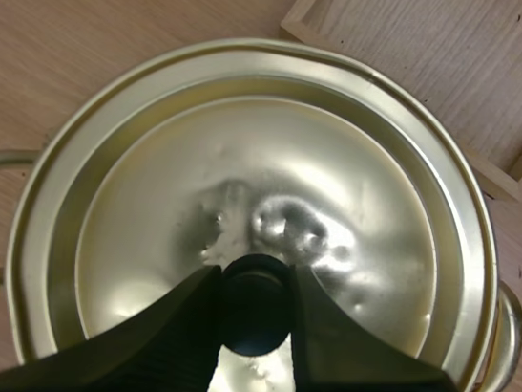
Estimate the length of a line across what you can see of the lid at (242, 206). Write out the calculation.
Physical size ≈ 16.1 cm
Endpoints: (25, 191), (489, 225)
Apparent size = √((489 - 25)² + (225 - 191)²) = 465 px
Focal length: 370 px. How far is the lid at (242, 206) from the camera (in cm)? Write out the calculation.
Distance from the camera = focal length · physical size / apparent size = 370 · 16.1 / 465 = 12.8 cm
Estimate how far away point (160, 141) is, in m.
0.136
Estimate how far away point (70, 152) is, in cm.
12.7
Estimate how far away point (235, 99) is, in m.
0.136
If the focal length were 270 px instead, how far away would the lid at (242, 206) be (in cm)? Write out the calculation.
Distance from the camera = focal length · physical size / apparent size = 270 · 16.1 / 465 = 9.3 cm
